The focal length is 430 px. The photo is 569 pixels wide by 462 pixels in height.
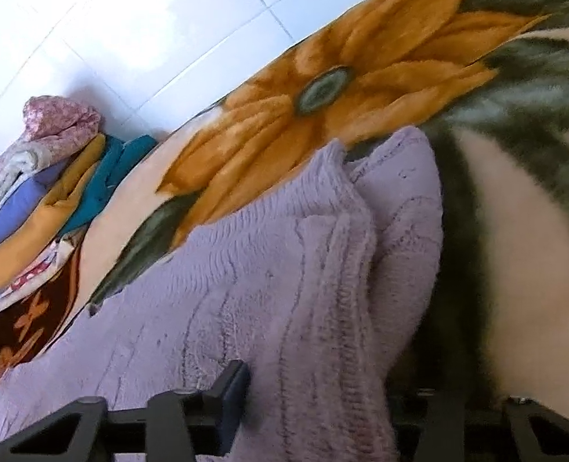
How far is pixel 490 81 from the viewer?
0.24 meters

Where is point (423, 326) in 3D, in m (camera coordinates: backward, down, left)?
(-0.136, 0.031, -0.046)

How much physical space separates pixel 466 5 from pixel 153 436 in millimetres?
482

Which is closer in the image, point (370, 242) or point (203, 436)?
point (203, 436)

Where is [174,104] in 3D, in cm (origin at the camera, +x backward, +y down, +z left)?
(-80.5, -24.9, 21.4)

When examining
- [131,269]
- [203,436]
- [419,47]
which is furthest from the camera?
[131,269]

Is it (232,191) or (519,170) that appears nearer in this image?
(519,170)

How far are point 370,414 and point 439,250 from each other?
0.237ft

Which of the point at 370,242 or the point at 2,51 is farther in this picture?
the point at 2,51

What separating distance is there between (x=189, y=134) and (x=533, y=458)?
2.062 feet

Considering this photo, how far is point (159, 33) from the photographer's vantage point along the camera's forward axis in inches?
28.32

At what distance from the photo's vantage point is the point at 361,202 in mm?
167

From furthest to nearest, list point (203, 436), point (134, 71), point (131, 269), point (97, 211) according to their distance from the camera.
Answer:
point (134, 71)
point (97, 211)
point (131, 269)
point (203, 436)

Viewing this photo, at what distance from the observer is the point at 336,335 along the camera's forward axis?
11.7cm

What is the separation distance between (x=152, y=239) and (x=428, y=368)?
43.4cm

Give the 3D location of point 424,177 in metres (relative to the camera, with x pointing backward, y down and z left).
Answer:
(-0.183, -0.024, -0.061)

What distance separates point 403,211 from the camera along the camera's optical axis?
162 mm

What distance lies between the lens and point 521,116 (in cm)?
18.9

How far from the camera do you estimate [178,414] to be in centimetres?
8.4

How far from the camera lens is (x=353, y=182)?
0.657ft

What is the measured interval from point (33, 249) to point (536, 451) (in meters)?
0.76

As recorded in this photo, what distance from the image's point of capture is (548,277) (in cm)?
12.2

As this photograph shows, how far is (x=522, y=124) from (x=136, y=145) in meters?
0.72
